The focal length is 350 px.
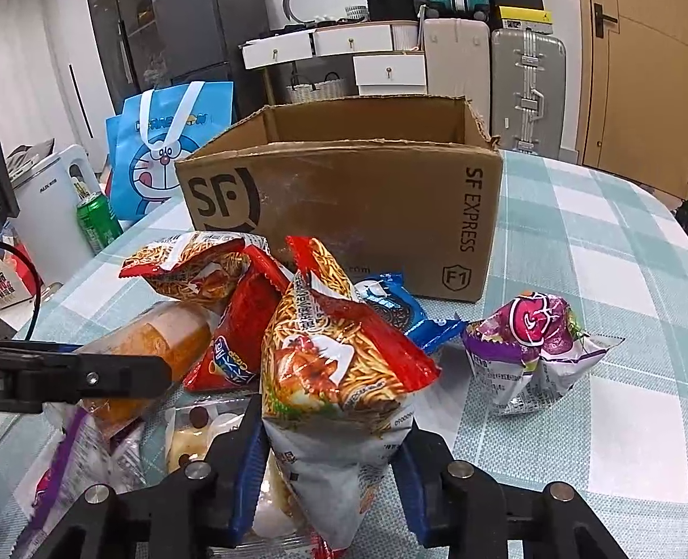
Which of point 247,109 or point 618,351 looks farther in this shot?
point 247,109

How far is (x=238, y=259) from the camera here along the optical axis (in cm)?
18.5

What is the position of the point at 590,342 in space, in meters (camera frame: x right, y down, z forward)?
(0.119, 0.026, 0.135)

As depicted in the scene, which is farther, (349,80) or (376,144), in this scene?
(349,80)

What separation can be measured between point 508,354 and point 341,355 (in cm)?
10.0

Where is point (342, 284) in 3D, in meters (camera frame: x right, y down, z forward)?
(0.000, 0.001, 0.105)

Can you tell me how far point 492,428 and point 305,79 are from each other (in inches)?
97.00

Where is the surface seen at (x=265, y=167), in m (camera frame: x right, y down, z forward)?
(-0.053, -0.078, 0.228)

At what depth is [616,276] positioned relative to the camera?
269 mm

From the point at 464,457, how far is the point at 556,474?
58 mm

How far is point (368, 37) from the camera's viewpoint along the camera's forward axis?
165.7 cm

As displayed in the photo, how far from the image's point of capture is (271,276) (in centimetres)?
16.5

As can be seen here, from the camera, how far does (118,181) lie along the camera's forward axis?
2.069 ft

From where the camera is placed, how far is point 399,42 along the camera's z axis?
1.646 metres

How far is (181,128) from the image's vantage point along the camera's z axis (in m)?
0.617

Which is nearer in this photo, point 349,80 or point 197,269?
point 197,269

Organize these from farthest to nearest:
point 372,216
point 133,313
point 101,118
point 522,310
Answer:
point 101,118
point 133,313
point 372,216
point 522,310

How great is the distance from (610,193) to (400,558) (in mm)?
567

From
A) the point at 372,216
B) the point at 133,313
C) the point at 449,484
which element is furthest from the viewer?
the point at 133,313

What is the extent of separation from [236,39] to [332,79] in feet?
2.436

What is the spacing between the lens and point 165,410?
0.646 feet

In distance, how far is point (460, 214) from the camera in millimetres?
214

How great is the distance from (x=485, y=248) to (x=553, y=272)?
0.371 ft
